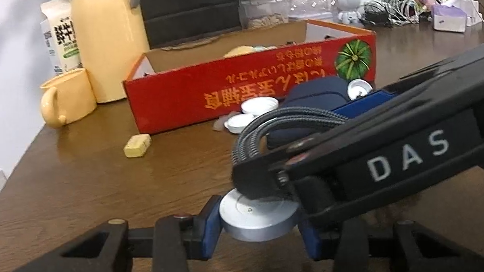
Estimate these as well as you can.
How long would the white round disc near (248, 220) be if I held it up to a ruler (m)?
0.03

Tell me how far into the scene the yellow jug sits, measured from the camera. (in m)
0.45

